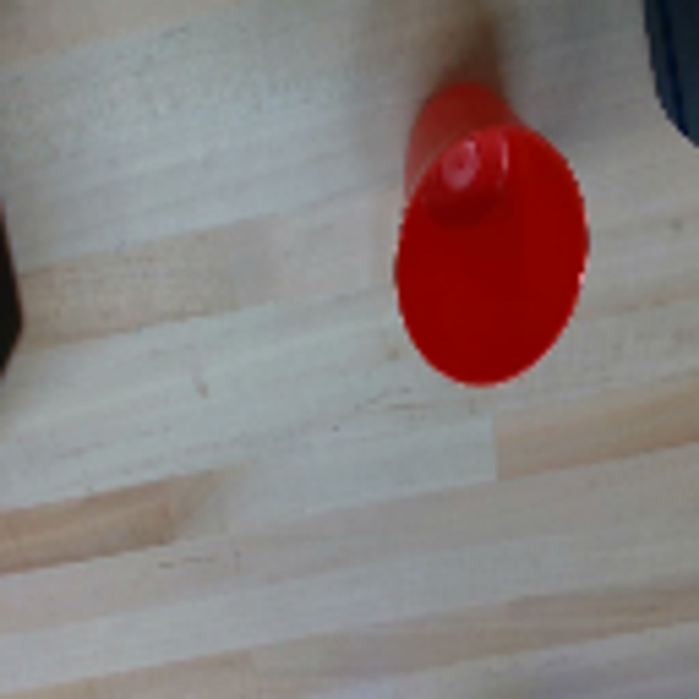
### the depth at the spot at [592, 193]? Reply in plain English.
The spot at [592, 193] lies at roughly 0.345 m from the camera.

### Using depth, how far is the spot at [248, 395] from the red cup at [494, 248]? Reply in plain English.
The distance of the spot at [248, 395] from the red cup at [494, 248] is about 0.148 m.

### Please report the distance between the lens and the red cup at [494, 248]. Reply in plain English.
In camera coordinates, the red cup at [494, 248] has a depth of 0.328 m.

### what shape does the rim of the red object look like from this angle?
it looks like an oval.

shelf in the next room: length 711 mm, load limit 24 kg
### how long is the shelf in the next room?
the shelf in the next room is 711 mm long.

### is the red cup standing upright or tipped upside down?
it's standing upright with its open end facing up.

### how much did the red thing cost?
i can't tell its price from a photo.

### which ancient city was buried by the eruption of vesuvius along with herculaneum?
pompeii

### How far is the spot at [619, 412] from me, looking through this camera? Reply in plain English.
The spot at [619, 412] is at a depth of 0.385 m.

